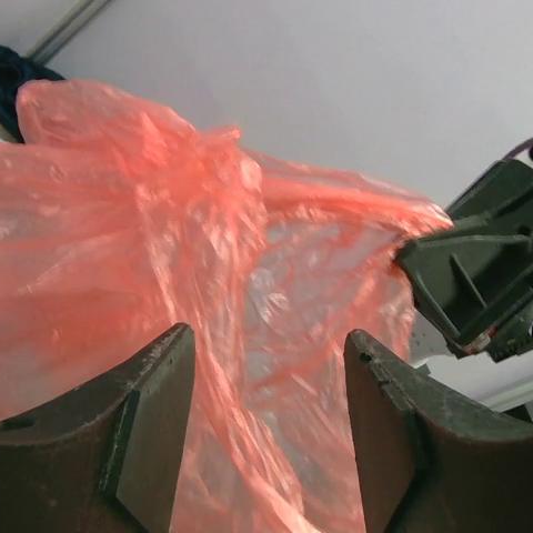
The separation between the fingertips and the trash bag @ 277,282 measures 64 millimetres.
